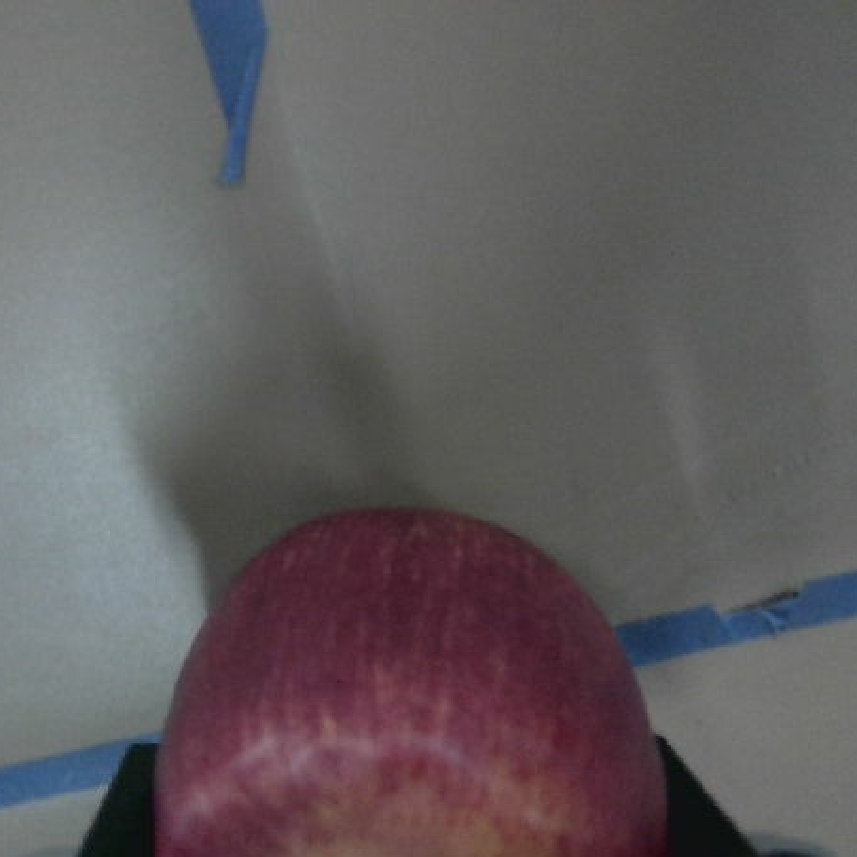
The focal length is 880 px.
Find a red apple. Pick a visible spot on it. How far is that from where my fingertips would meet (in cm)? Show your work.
Where the fingertips would meet: at (393, 778), depth ≈ 16.0 cm
Red apple: at (408, 729), depth ≈ 11.2 cm
Ahead = object depth - fingertip depth = 11.2 - 16.0 = -4.8 cm
Right of the fingertips ≈ -0.1 cm
Down from the fingertips ≈ -2.4 cm
Straight-line distance = √(ahead² + right² + down²) = √((-4.8)² + (-0.1)² + (-2.4)²) = 5.4 cm
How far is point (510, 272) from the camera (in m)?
0.14
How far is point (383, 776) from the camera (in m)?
0.11
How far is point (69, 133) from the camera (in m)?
0.13
